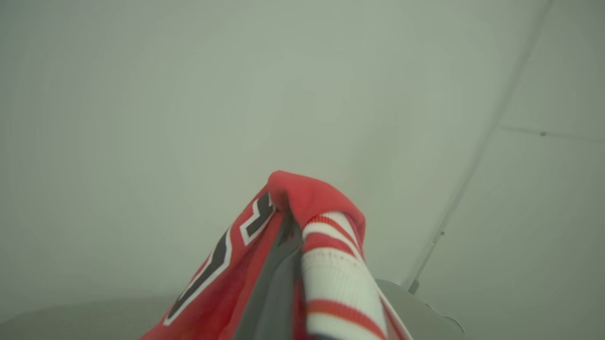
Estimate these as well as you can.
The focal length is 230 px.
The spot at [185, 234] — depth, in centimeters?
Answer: 46.2cm
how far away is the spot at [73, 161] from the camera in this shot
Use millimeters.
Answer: 341mm
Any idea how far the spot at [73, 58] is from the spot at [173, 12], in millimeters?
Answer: 147mm
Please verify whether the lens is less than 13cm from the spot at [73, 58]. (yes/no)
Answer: no
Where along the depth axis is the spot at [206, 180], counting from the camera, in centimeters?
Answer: 43.6cm
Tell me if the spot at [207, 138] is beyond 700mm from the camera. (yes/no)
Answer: no
